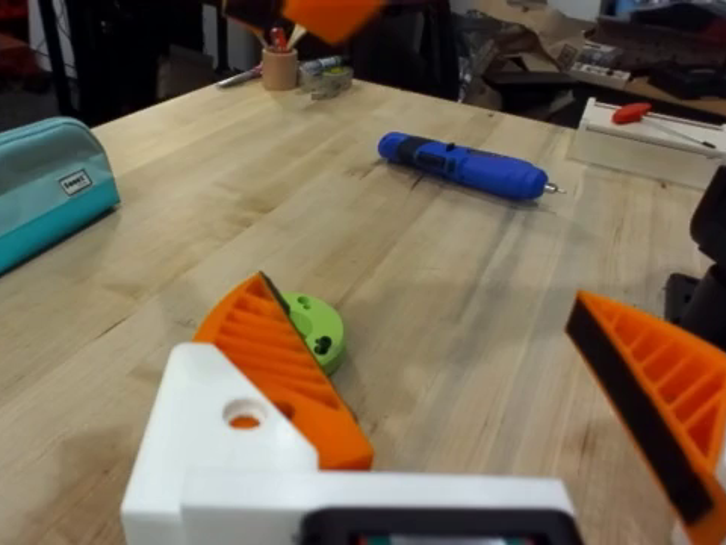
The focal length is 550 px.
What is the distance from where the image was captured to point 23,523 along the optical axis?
0.904 feet

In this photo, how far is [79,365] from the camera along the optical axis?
0.370 meters

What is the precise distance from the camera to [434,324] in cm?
45.8

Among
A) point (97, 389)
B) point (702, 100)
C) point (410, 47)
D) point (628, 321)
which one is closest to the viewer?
point (628, 321)

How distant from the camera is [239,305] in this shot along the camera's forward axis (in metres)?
0.150

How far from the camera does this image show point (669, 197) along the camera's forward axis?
0.725m

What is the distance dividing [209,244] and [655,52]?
69.82 inches

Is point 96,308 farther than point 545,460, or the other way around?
point 96,308

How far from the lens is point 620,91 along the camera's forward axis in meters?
1.634

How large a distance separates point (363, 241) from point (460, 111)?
0.467m

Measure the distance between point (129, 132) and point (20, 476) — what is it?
52.4 cm

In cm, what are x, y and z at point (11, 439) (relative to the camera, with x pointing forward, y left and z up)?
(31.5, 21.2, -10.1)

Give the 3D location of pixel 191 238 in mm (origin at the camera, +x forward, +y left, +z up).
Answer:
(520, 166, 33)

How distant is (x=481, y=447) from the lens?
1.183 feet

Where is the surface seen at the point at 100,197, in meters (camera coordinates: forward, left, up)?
(0.519, 0.256, 0.073)

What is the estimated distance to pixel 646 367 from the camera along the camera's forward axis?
5.41 inches

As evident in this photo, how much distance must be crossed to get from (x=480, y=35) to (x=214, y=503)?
6.234 ft

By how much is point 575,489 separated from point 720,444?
26.0cm

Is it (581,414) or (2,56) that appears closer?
(581,414)

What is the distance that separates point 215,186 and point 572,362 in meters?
0.406

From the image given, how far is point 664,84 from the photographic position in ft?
5.187

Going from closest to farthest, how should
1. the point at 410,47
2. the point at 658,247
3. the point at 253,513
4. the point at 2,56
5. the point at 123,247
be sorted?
the point at 253,513
the point at 123,247
the point at 658,247
the point at 2,56
the point at 410,47
